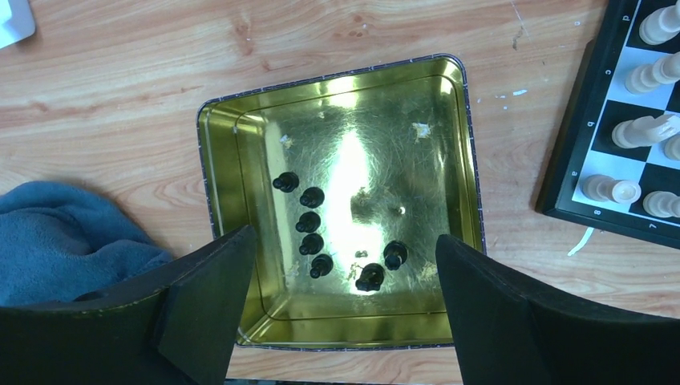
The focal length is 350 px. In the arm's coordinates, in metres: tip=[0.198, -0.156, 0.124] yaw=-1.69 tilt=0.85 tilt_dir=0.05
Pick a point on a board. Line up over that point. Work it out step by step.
Board: pixel (586, 156)
Spot straight below the gripper: (374, 215)
Offset right in the image ≈ 0.133 m
Offset up in the image ≈ 0.043 m
Image right, in the arm's axes = (cos(yaw), sin(yaw)) = (cos(-1.69), sin(-1.69)) = (-0.119, -0.993)
Image up, in the arm's axes = (-sin(yaw), cos(yaw)) = (0.993, -0.119)
Move = offset right * image right + offset up * image up = 0.133 * (-0.119, -0.993) + 0.043 * (0.993, -0.119) = (0.027, -0.137) m
Goal = tip + move = (0.198, -0.156) + (0.027, -0.137) = (0.225, -0.293) m
Length of the move = sqrt(0.027^2 + (-0.137)^2) = 0.140 m
Lined up to begin with (within 0.02 m)? 0.140 >= 0.02, so no
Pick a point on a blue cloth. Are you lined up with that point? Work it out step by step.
Blue cloth: pixel (74, 248)
Spot straight below the gripper: (374, 215)
Offset right in the image ≈ -0.220 m
Offset up in the image ≈ -0.028 m
Image right, in the arm's axes = (cos(yaw), sin(yaw)) = (cos(-1.69), sin(-1.69)) = (-0.119, -0.993)
Image up, in the arm's axes = (-sin(yaw), cos(yaw)) = (0.993, -0.119)
Move = offset right * image right + offset up * image up = -0.220 * (-0.119, -0.993) + (-0.028) * (0.993, -0.119) = (-0.002, 0.222) m
Goal = tip + move = (0.198, -0.156) + (-0.002, 0.222) = (0.196, 0.066) m
Length of the move = sqrt((-0.002)^2 + 0.222^2) = 0.222 m
Lined up (within 0.02 m)? 0.222 >= 0.02, so no
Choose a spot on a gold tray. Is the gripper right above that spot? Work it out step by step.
Gold tray: pixel (364, 128)
Spot straight below the gripper: (374, 215)
Offset right in the image ≈ -0.009 m
Offset up in the image ≈ 0.063 m
Image right, in the arm's axes = (cos(yaw), sin(yaw)) = (cos(-1.69), sin(-1.69)) = (-0.119, -0.993)
Image up, in the arm's axes = (-sin(yaw), cos(yaw)) = (0.993, -0.119)
Move = offset right * image right + offset up * image up = -0.009 * (-0.119, -0.993) + 0.063 * (0.993, -0.119) = (0.064, 0.001) m
Goal = tip + move = (0.198, -0.156) + (0.064, 0.001) = (0.262, -0.155) m
Length of the move = sqrt(0.064^2 + 0.001^2) = 0.064 m
Lined up (within 0.02 m)? 0.064 >= 0.02, so no
